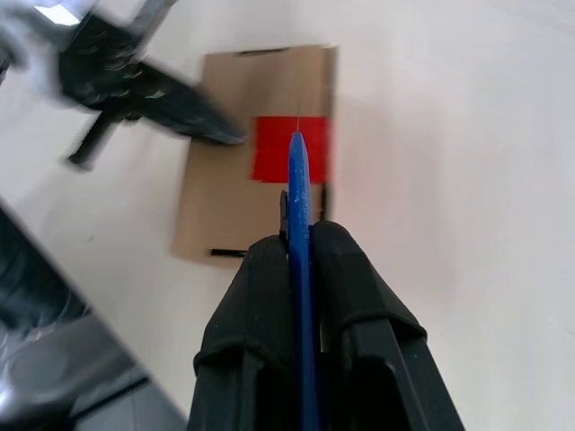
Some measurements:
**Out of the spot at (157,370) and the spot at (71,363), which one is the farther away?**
spot at (71,363)

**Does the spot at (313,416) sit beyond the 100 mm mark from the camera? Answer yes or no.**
no

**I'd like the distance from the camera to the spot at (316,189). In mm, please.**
204

